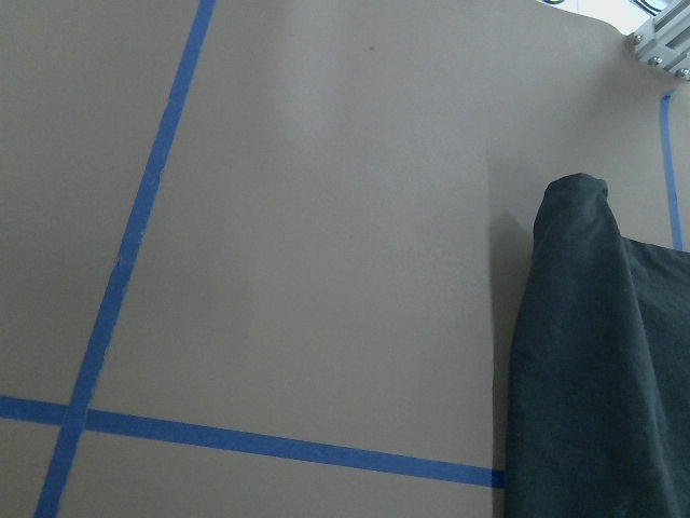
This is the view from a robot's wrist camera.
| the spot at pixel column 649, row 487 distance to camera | 11.7 inches. |
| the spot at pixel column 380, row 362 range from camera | 11.8 inches. |
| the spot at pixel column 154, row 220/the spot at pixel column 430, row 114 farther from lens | The spot at pixel column 430, row 114. |
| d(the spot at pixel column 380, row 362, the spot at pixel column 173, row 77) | 8.7 inches. |
